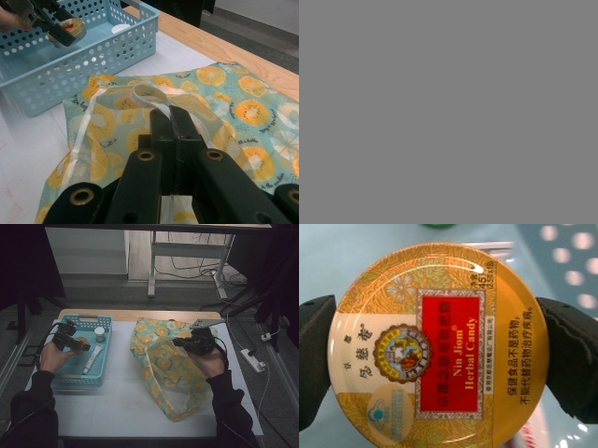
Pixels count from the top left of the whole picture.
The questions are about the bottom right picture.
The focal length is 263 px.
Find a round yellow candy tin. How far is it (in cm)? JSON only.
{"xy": [438, 352], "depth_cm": 7.4}
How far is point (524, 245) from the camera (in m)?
0.17
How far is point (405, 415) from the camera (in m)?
0.07
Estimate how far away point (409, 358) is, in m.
0.07
